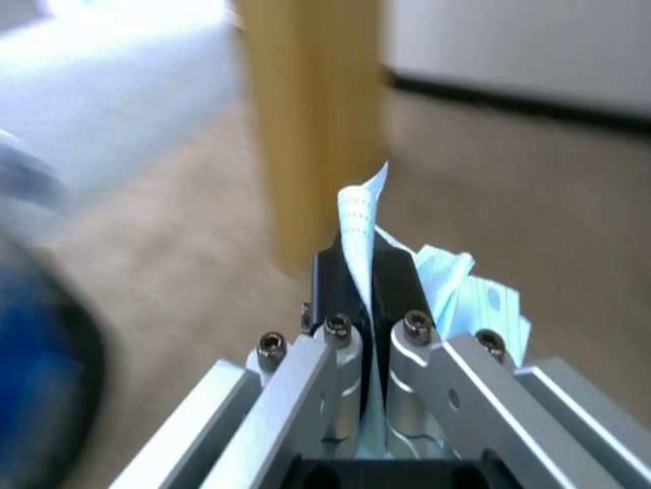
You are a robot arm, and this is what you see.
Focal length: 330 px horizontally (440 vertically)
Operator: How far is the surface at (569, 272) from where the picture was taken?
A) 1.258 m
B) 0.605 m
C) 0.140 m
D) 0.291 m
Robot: B)
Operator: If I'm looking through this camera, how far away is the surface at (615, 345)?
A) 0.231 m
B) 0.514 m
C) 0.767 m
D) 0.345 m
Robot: B)
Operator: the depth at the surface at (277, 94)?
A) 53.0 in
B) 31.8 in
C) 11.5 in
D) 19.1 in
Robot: D)
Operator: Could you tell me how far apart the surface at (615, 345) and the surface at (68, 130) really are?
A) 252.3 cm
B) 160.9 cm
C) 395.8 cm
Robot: B)
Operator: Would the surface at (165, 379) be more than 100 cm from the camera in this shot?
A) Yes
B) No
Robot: B)
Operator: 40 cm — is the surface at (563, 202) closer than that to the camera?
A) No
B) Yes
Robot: A)
